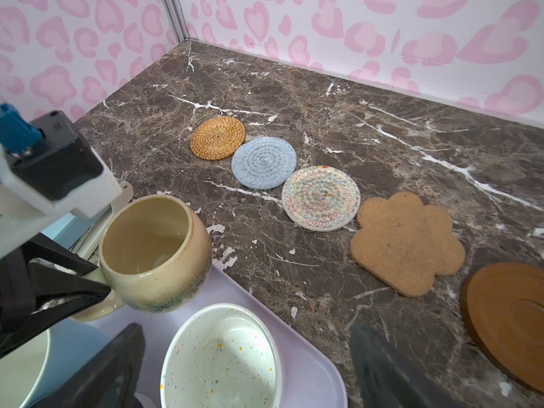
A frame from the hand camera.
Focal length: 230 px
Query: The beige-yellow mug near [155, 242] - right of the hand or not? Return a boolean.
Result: False
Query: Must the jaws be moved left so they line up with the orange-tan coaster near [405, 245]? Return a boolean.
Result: False
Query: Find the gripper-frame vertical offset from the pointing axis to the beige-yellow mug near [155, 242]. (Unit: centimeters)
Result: Down by 6.7 cm.
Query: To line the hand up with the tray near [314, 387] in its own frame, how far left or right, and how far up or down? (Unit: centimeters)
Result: Right by 6.9 cm, down by 16.4 cm.
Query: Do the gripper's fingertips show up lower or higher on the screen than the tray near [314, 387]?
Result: Higher.
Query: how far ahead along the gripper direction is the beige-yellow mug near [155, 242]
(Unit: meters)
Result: 0.153 m.
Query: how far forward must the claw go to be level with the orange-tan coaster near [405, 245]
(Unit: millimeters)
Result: 160 mm.
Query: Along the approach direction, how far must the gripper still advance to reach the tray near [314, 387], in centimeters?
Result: 6.2 cm.
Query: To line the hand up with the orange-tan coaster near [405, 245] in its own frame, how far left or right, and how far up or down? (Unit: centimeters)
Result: Right by 19.4 cm, down by 7.8 cm.
